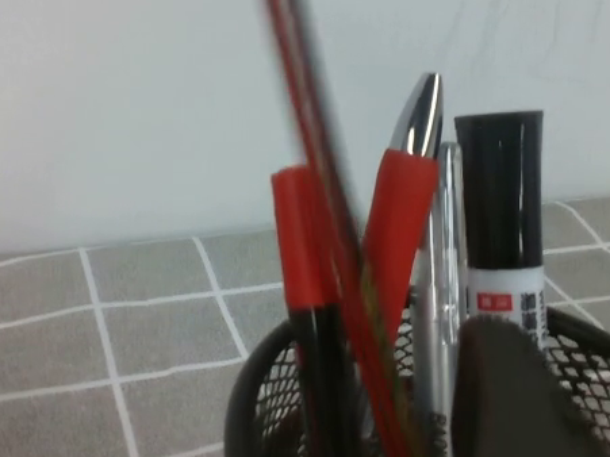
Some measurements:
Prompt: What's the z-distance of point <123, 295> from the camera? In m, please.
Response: 0.347 meters from the camera.

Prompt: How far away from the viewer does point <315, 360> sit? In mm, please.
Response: The depth is 155 millimeters.

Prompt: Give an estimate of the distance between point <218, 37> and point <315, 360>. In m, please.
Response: Looks like 0.205 meters.

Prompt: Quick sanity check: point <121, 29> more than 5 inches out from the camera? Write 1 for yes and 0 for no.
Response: 1

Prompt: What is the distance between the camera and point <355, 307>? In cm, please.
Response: That's 15.8 centimeters.

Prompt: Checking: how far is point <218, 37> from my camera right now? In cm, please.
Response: Close to 32.9 centimeters.

